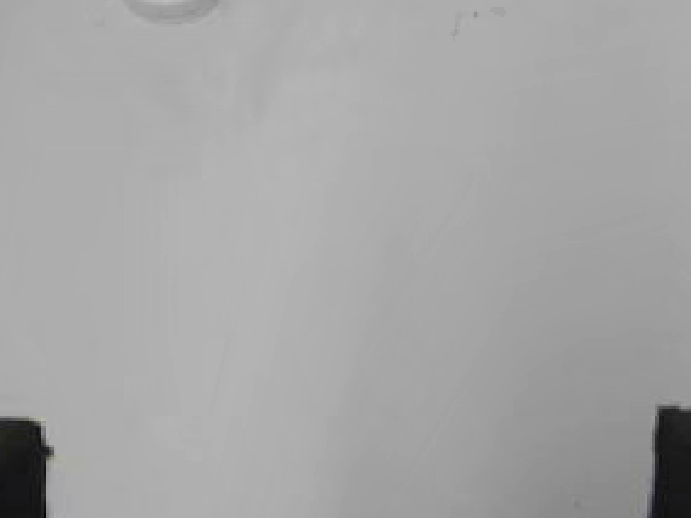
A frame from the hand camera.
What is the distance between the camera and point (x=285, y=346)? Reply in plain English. Roughly 14.3 in from the viewpoint.
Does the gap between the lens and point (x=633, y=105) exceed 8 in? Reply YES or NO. YES.
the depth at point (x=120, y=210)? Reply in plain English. 15.3 in from the camera.
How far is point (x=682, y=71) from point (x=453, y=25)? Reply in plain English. Roughly 3.1 in.
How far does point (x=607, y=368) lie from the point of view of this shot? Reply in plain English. The depth is 14.0 in.
